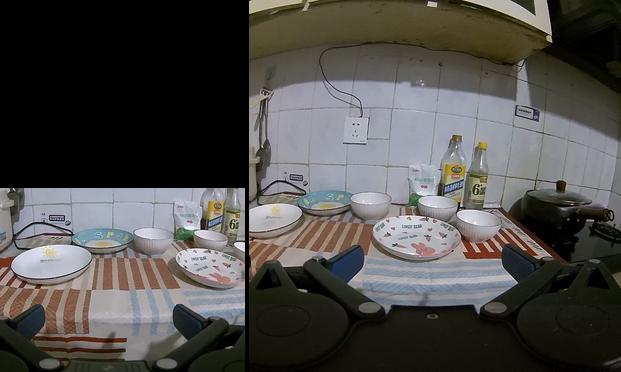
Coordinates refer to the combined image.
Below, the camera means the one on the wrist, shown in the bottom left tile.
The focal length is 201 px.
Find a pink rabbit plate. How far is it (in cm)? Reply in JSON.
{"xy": [212, 267], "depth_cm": 48.5}
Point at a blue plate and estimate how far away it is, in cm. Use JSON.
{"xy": [102, 240], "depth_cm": 68.5}
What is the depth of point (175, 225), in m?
0.734
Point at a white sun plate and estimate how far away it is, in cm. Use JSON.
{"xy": [51, 263], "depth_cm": 52.2}
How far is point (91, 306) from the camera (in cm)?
36.1
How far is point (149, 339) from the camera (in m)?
0.351
